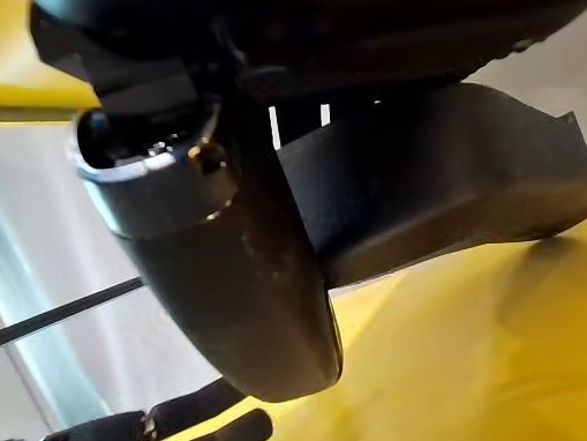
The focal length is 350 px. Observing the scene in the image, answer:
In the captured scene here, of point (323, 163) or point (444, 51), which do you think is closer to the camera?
point (444, 51)

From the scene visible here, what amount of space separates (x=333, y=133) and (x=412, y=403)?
14.0cm

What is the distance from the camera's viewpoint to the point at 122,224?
0.059 m

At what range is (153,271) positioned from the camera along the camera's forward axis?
0.066 meters

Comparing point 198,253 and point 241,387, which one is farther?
point 241,387

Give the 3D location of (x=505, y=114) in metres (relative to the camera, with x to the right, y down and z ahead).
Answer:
(0.062, -0.031, 0.099)

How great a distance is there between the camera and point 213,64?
59 millimetres

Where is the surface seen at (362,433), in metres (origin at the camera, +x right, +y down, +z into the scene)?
(0.035, 0.108, 0.173)

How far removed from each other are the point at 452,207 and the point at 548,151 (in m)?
0.057

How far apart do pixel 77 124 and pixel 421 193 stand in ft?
0.245

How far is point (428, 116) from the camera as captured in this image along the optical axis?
0.090m

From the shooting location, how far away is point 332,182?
0.324 ft

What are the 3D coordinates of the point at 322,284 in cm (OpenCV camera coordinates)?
(0.7, 1.6, 8.6)

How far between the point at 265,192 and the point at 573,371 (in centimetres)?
13.8

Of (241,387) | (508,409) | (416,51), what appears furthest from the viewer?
(508,409)

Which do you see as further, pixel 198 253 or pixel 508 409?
pixel 508 409

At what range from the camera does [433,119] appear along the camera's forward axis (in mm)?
90

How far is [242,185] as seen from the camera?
0.062 m

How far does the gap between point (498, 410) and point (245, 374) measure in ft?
0.362

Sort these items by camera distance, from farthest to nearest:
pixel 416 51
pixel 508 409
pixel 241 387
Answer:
pixel 508 409 → pixel 241 387 → pixel 416 51

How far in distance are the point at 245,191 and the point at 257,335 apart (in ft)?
0.114

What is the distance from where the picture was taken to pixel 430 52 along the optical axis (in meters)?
0.060

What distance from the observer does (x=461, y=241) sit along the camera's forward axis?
9.8 centimetres
